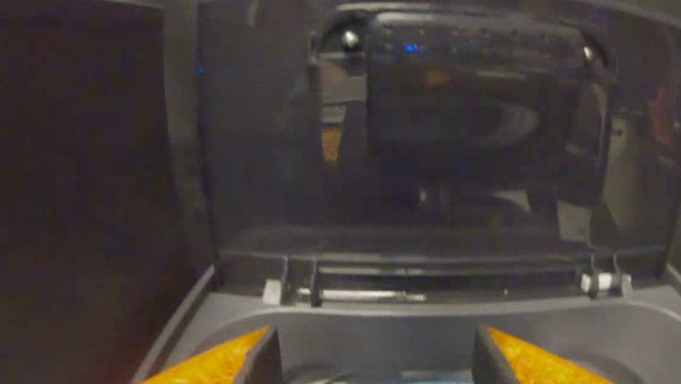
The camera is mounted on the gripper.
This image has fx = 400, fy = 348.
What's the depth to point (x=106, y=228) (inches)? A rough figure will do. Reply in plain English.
The distance from the camera to point (x=106, y=228) is 8 in.
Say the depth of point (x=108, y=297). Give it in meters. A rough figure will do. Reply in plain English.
From the lens, point (x=108, y=297) is about 0.19 m away.
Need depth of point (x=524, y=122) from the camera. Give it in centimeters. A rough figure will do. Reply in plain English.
Relative to the camera, point (x=524, y=122) sits at a depth of 23 cm.
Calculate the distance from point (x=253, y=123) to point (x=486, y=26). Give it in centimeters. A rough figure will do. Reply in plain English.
The 3D distance between point (x=253, y=123) and point (x=486, y=26) comes to 16 cm.
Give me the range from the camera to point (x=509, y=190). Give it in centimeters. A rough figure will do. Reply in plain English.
From the viewpoint of this photo, point (x=509, y=190) is 25 cm away.
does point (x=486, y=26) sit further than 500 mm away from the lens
no
